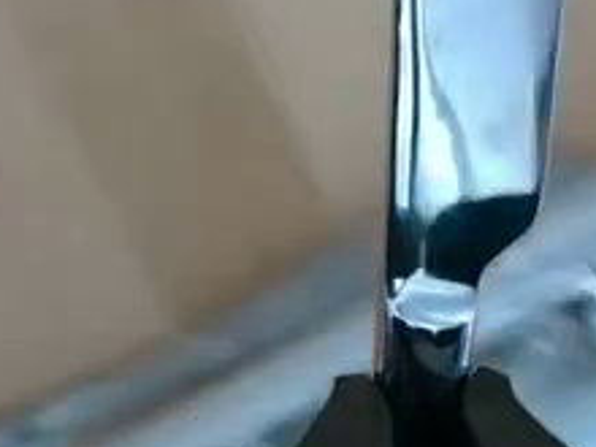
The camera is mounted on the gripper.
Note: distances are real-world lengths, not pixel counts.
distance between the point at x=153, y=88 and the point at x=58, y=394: 0.079 m
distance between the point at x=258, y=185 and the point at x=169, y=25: 0.043 m
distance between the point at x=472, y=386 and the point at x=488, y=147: 0.027 m
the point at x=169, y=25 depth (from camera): 0.203 m
